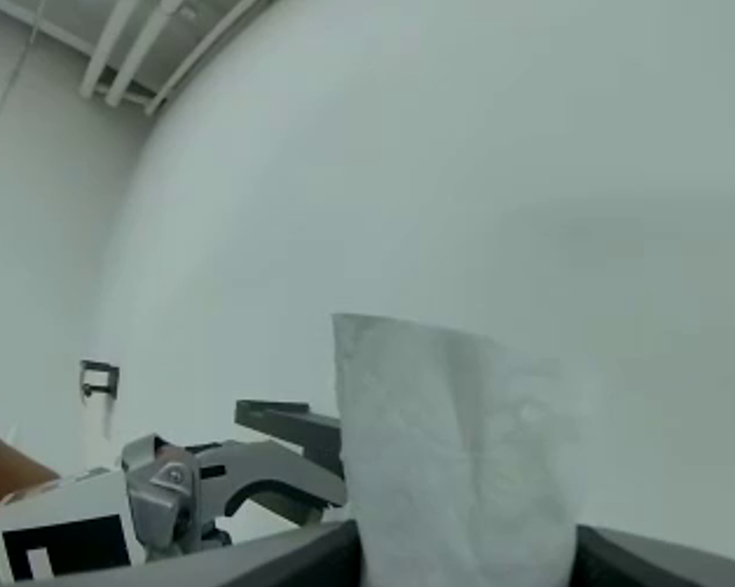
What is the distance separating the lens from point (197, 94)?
1318 millimetres

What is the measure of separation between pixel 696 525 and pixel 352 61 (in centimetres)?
74.9

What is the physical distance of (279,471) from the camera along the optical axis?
0.657 feet

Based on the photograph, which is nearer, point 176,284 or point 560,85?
point 560,85

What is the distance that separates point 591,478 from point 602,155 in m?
0.27

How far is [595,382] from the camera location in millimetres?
209

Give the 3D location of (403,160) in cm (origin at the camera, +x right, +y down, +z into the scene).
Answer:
(3.8, -15.6, 40.7)

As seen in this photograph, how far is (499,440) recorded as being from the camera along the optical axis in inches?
3.04

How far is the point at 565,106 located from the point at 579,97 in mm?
17

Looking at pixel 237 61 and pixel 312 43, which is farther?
pixel 237 61

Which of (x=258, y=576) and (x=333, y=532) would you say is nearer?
(x=258, y=576)

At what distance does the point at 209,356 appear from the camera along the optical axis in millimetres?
581

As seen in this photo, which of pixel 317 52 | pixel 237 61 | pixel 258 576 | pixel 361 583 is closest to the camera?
pixel 258 576

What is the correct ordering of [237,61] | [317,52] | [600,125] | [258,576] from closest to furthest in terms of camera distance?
[258,576], [600,125], [317,52], [237,61]

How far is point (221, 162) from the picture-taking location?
822 millimetres

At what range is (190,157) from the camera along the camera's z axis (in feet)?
3.36

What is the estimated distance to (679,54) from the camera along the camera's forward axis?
0.748 ft

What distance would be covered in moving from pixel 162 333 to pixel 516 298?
30.34 inches

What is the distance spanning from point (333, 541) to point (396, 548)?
0.02 meters

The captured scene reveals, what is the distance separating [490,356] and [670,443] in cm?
20.3

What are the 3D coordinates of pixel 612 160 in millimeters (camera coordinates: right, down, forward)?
(198, -122, 248)

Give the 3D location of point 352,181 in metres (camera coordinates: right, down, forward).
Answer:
(-0.022, -0.143, 0.457)

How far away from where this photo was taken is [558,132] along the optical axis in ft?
0.95
